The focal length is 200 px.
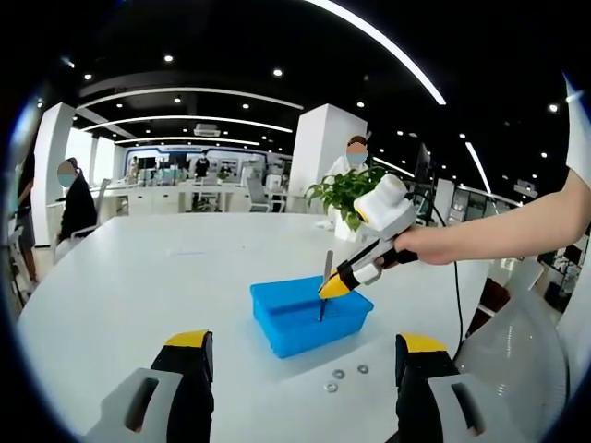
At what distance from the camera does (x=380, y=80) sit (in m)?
1.826

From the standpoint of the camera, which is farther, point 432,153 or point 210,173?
point 210,173

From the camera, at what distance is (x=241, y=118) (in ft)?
12.662

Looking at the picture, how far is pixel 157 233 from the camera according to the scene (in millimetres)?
569

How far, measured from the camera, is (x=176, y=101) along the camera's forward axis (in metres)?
2.514

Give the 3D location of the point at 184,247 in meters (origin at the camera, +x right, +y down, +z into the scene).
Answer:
(-0.371, 0.023, 0.509)

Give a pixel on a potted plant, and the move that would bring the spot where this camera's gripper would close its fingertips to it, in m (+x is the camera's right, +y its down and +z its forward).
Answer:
(346, 189), offset (0.154, -0.256, 0.618)

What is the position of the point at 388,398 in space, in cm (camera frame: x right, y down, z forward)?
(10.2, 19.7, 16.7)

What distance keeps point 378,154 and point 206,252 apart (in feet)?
16.158

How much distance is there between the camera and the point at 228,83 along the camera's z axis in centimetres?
225.0

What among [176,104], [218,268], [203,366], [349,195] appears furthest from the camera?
[176,104]

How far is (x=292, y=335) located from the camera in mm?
214

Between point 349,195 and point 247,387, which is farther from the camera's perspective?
point 349,195

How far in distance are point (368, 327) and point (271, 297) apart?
17.9 cm

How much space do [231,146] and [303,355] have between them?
544.2 centimetres

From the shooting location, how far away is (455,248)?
20.0 centimetres

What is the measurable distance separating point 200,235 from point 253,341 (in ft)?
1.680

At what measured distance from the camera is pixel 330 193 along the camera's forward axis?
30.58 inches
